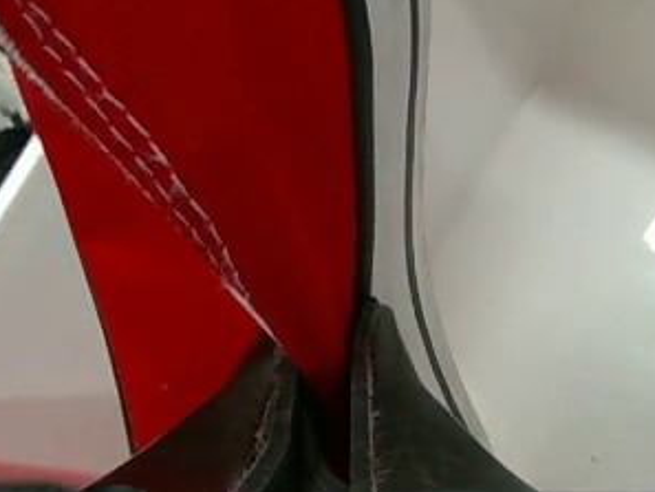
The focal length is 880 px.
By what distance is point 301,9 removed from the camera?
10.7 cm

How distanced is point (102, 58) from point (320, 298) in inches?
1.72

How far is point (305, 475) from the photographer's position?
0.325ft

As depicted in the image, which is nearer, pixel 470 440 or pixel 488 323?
pixel 470 440

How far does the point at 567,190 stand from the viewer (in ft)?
0.997

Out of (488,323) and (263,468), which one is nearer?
(263,468)

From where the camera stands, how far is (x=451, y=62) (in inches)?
11.41

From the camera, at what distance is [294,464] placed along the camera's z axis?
9.5 centimetres

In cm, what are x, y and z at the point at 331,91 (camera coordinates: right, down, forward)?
(0.1, -2.0, 11.3)

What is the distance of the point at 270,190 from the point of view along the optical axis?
0.363 feet

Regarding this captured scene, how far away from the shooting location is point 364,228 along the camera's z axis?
124mm

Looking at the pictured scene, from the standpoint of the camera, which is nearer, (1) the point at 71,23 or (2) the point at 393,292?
(1) the point at 71,23

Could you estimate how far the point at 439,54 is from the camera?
11.18 inches

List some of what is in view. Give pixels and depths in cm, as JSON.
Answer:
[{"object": "red shoe", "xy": [219, 73], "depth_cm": 10.2}]

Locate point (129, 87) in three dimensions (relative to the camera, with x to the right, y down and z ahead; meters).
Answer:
(-0.022, -0.018, 0.097)

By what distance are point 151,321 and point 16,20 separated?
2.64 inches

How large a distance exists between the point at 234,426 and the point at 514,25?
235mm

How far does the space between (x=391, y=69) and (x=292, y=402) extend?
0.048m
